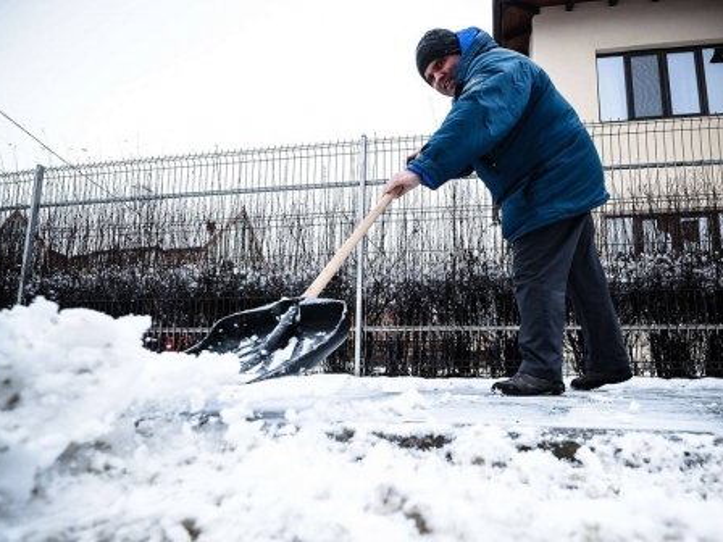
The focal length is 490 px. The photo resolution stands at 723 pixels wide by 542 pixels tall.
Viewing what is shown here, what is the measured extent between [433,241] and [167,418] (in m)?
4.00

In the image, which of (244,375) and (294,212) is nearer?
(244,375)

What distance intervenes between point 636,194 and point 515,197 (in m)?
3.89

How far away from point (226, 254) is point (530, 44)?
774 centimetres

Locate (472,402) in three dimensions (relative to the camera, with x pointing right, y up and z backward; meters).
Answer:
(0.40, -0.47, -1.72)

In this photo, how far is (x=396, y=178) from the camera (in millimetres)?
2182

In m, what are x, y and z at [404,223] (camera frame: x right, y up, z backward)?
(0.46, 0.50, -5.04)

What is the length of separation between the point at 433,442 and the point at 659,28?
396 inches

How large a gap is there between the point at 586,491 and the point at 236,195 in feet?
17.8

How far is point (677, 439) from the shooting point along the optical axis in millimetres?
987

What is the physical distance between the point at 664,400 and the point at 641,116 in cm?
791

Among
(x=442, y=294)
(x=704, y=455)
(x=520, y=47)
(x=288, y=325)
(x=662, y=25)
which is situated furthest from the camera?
(x=520, y=47)

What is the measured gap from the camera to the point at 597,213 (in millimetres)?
4998

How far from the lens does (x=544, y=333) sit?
2.12m

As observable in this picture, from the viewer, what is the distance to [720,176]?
4823mm

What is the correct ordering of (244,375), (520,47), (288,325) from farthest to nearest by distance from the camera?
(520,47) > (288,325) > (244,375)

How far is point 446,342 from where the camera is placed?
476cm

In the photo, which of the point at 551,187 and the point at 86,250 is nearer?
the point at 551,187

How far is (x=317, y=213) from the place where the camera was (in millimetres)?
5391

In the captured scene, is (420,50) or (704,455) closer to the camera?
(704,455)

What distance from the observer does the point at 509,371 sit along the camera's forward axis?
457cm

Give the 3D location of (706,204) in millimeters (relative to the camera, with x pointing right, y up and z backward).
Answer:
(3580, 696, -4745)

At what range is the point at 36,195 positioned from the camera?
654 cm
